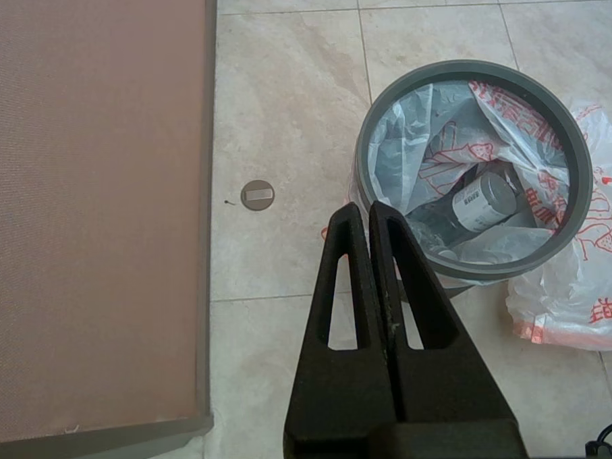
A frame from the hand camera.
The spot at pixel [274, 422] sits 64 centimeters from the camera.
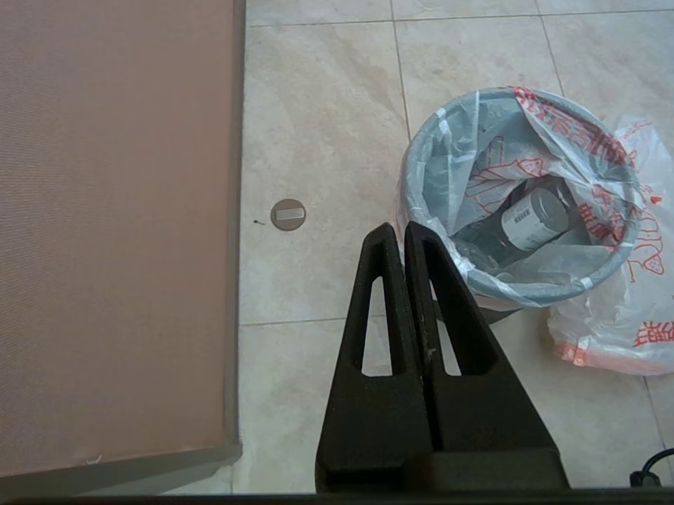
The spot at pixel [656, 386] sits 66 centimeters from the camera.
